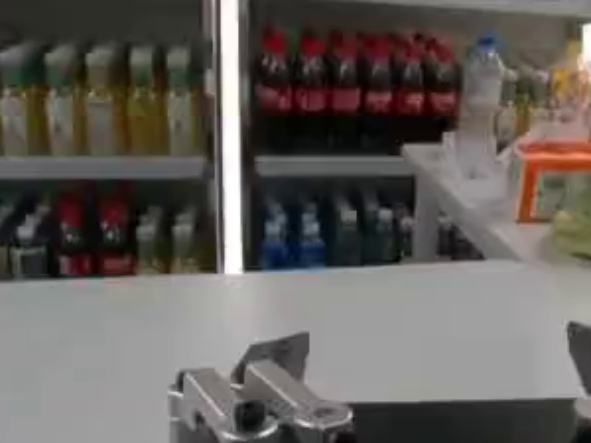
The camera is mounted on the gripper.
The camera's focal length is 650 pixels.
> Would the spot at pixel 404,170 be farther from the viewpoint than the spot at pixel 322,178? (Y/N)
N
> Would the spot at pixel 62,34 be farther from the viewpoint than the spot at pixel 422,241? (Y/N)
Y
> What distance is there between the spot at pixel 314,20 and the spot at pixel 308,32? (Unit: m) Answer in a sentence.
The distance is about 0.22 m.
